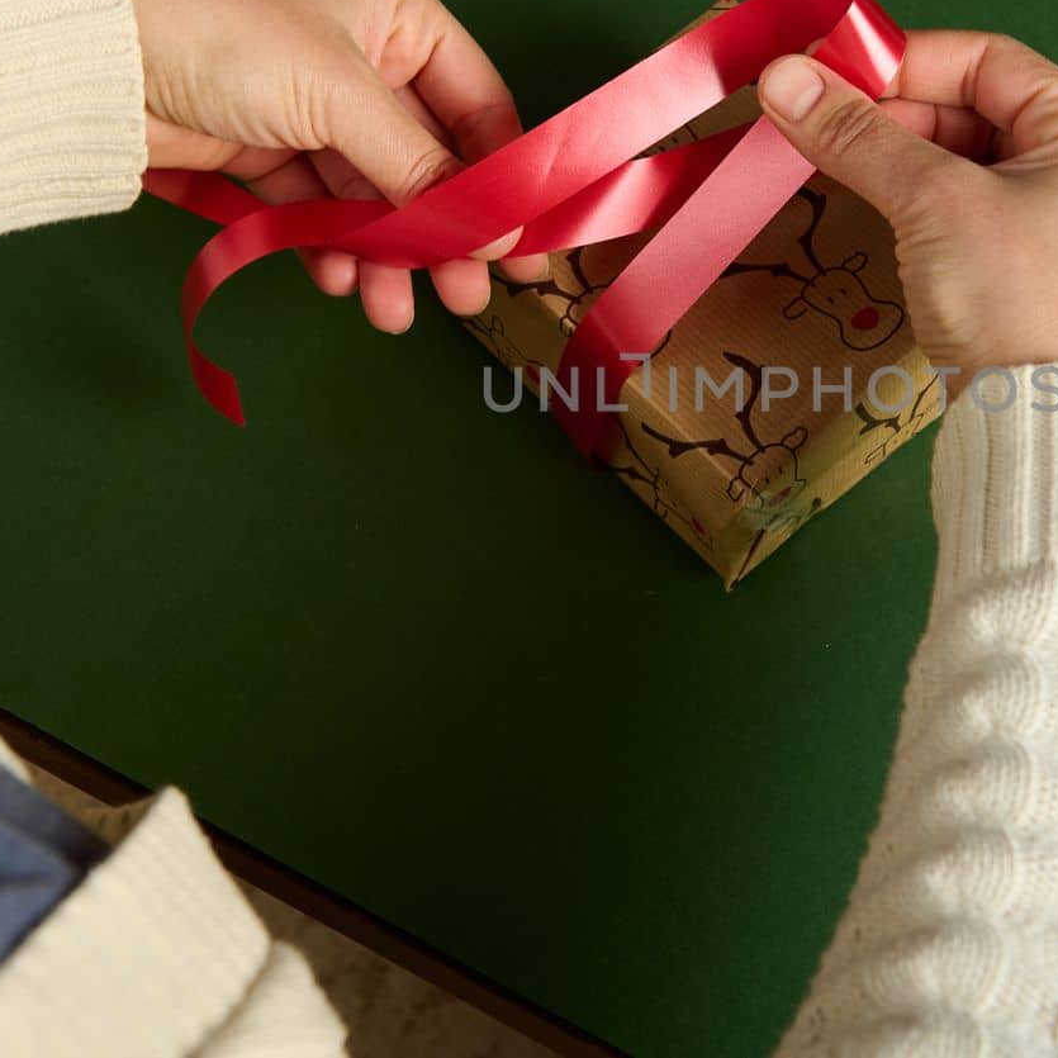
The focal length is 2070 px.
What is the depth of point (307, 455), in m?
0.550
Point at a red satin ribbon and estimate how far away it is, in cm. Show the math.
Location: (588, 189)
Endpoints: (188, 335), (898, 62)
Span in the image = sqrt((898 - 188)^2 + (335 - 62)^2) = 761 px
Physical span ≈ 19.2 cm
Depth = focal length * physical span / span in the image = 2070 * 19.2 / 761 = 52.2 cm
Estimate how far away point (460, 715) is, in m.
0.521
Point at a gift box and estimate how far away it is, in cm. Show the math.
Location: (743, 368)
Endpoints: (487, 384), (925, 360)
Span in the image = sqrt((925 - 487)^2 + (384 - 360)^2) = 439 px
Physical span ≈ 11.1 cm
Depth = focal length * physical span / span in the image = 2070 * 11.1 / 439 = 52.3 cm
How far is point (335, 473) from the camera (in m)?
0.548
